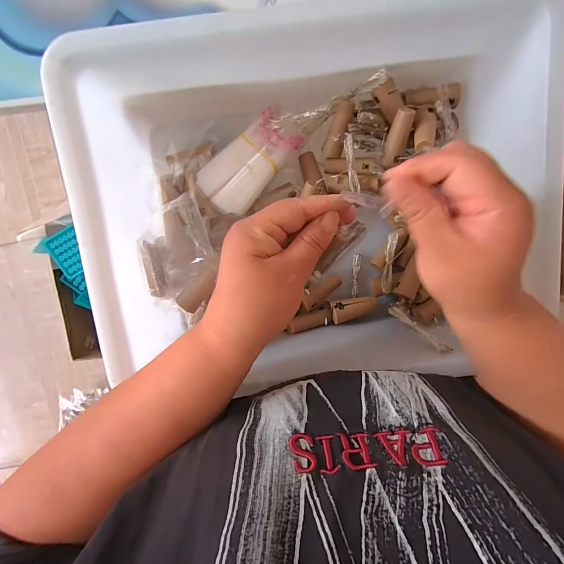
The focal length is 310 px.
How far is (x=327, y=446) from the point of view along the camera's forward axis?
18.0 cm

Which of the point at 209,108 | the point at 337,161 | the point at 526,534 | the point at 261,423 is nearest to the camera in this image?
the point at 526,534

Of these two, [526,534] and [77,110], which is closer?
[526,534]

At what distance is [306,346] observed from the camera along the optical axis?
309mm

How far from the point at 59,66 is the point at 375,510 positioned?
1.130 ft

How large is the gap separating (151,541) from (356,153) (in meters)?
0.34

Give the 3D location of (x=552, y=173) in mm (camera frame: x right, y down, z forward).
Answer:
(203, -82, 235)

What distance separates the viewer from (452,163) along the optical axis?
0.17 m

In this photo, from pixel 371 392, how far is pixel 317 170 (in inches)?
8.95

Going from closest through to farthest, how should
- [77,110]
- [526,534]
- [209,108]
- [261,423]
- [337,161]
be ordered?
[526,534]
[261,423]
[77,110]
[337,161]
[209,108]

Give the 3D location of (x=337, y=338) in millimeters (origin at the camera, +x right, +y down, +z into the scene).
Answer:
(57, 57, 320)

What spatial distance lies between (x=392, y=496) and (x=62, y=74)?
13.50 inches

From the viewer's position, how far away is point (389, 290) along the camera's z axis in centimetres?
32.3

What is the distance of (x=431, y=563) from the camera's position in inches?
5.55

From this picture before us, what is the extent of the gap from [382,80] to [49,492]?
0.41m

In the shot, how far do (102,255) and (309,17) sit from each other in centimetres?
28.4

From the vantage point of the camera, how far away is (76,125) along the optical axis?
0.780 feet

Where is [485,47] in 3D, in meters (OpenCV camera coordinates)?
(0.173, -0.199, 0.266)

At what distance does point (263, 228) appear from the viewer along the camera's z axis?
0.20 metres

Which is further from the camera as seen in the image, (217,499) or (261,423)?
(261,423)

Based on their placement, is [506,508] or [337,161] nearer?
[506,508]

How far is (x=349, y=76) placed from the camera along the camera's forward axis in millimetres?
337

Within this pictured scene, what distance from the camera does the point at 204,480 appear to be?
0.563ft
